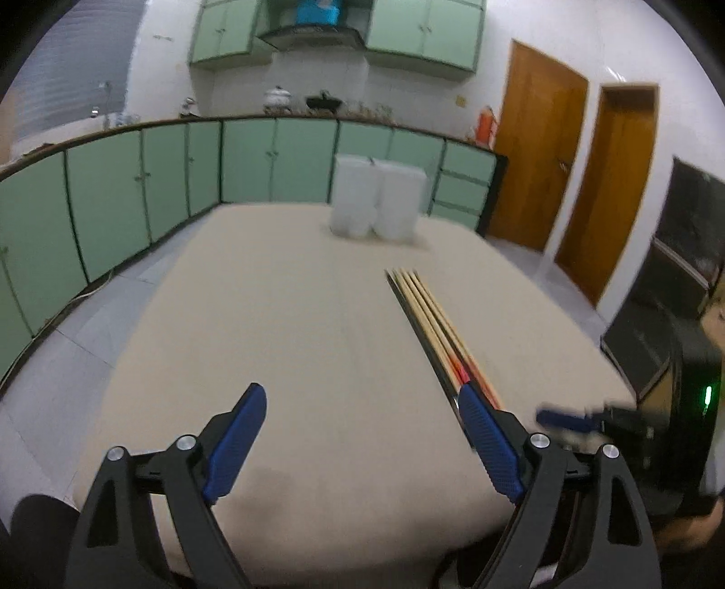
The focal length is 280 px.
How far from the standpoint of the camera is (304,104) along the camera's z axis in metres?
1.94

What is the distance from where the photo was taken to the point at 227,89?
6.028 ft

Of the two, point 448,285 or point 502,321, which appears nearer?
point 502,321

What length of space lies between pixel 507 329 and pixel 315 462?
261 millimetres

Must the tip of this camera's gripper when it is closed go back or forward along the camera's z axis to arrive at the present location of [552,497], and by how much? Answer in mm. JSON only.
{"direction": "back", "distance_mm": 86}

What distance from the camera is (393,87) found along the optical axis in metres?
1.79

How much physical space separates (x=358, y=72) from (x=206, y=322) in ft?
8.25

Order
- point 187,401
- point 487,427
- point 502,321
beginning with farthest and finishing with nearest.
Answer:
point 502,321 > point 187,401 > point 487,427

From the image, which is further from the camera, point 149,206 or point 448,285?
point 149,206

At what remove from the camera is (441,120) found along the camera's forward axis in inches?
74.94

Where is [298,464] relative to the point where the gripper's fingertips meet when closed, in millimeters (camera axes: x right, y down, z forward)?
(-38, 60, 17)

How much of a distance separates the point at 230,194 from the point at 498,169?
6.807 feet

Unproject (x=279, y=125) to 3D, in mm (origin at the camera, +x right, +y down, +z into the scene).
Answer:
(-596, -1316, 1624)

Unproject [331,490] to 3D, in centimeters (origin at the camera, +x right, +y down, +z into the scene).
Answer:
(-1.8, 10.7, 13.7)

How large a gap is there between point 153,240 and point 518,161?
2.92 meters

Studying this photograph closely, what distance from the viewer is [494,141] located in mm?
1925

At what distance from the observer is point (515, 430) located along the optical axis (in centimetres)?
7.6

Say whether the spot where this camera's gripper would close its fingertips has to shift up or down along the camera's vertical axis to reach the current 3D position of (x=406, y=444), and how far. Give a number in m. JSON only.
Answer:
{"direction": "down", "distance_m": 0.057}

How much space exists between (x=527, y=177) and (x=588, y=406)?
102.28 inches

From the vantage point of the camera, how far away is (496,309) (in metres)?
0.33

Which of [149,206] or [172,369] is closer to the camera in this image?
[172,369]

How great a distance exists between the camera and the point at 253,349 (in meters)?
0.22

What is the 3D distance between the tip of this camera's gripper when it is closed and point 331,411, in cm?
6.8

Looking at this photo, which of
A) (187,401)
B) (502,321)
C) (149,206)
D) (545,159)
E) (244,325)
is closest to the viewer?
(187,401)

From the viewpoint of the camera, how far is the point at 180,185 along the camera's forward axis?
4.657 ft

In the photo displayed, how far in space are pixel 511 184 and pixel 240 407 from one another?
274.4 centimetres

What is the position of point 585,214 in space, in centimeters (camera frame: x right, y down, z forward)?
(218.8, -91.4, 195.7)
